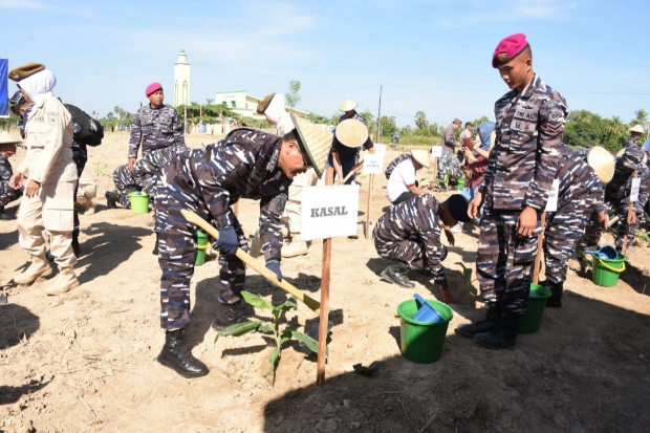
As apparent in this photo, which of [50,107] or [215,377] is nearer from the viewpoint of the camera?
[215,377]

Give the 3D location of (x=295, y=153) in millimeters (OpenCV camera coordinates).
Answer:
(-185, -390, 2852)

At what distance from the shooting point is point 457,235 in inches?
314

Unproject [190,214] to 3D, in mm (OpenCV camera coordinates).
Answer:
(-887, -14, 3033)

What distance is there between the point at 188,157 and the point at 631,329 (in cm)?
433

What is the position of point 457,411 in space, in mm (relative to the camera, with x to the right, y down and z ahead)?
(805, 1184, 2795)

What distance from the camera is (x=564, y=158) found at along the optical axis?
4645 mm

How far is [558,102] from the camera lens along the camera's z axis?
10.3 feet

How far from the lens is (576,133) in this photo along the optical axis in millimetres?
44625

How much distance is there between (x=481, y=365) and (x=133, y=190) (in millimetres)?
7616

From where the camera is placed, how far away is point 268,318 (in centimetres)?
411

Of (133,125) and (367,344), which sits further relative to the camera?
(133,125)

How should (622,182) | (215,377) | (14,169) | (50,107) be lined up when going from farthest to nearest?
(14,169)
(622,182)
(50,107)
(215,377)

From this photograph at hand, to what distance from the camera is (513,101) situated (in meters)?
3.34

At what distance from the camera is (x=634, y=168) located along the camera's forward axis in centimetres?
607

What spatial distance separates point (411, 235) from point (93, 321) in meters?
3.14

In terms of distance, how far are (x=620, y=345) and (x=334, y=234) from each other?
9.82 feet

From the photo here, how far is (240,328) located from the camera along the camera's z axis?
3.24 metres

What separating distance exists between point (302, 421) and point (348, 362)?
0.74m

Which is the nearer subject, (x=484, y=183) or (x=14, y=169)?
(x=484, y=183)

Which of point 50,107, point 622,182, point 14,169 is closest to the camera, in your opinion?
point 50,107

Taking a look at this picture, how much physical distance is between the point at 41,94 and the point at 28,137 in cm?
42

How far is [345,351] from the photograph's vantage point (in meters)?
3.51
